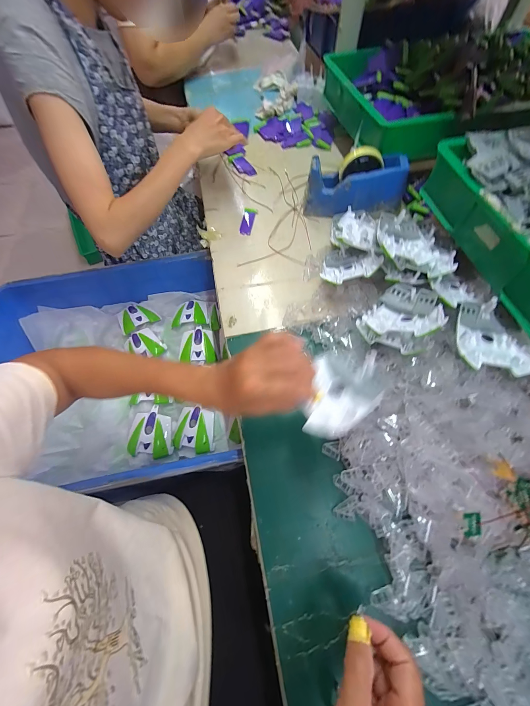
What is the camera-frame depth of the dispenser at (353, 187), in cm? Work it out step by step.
Edge pixels: (307, 187), (406, 185)
True span parallel to the image plane: about 20.7 cm
Span in the image = sqrt((406 - 307)^2 + (187 - 185)^2) = 99 px
Focal length: about 270 px
Depth = focal length * true span / span in the image = 270 * 20.7 / 99 = 56.5 cm
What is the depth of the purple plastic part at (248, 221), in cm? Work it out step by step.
Edge pixels: (252, 208), (243, 235)
True span parallel to the image plane: about 6.3 cm
Span in the image = sqrt((252 - 243)^2 + (235 - 208)^2) = 28 px
Depth = focal length * true span / span in the image = 270 * 6.3 / 28 = 60.8 cm
